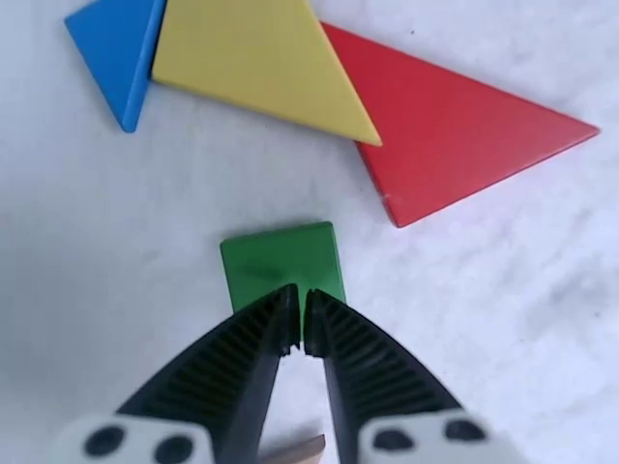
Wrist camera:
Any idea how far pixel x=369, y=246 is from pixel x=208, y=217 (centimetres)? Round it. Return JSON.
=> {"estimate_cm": 5}
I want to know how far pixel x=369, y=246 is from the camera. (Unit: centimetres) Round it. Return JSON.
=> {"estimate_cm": 14}
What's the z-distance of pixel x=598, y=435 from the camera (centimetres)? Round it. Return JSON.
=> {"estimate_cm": 16}
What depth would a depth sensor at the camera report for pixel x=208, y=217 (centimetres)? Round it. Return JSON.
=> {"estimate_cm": 14}
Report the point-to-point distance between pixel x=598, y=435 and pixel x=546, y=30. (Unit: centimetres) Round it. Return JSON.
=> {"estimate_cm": 14}
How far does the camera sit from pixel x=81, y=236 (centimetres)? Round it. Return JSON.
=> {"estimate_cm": 13}
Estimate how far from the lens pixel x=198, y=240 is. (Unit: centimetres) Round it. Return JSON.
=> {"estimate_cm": 14}
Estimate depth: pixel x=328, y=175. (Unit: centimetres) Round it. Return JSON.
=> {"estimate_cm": 14}
